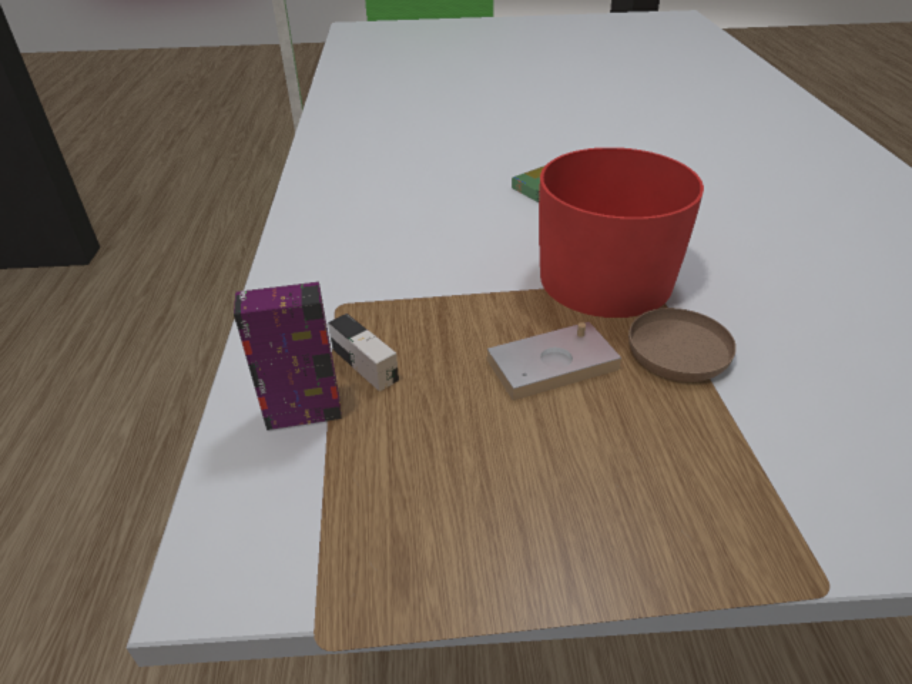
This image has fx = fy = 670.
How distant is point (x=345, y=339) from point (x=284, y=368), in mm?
91
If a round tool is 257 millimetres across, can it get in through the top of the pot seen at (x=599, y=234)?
no
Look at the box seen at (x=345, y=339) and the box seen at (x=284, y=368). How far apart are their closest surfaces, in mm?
30
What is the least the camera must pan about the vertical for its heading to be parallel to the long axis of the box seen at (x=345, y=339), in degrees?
40
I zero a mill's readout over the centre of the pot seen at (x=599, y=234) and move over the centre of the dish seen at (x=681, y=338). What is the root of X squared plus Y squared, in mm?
133
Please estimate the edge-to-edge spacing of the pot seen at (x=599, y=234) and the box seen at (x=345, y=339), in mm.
193
